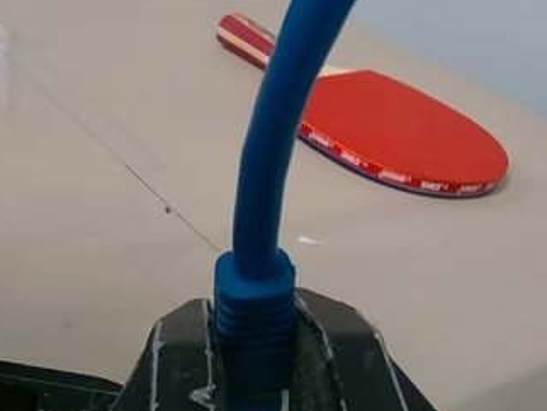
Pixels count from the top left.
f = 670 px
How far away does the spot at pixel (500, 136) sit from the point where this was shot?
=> 21 inches.
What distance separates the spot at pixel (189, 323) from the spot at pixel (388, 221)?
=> 12 inches.
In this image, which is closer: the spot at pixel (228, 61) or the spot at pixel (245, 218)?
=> The spot at pixel (245, 218).
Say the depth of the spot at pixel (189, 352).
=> 3 inches.
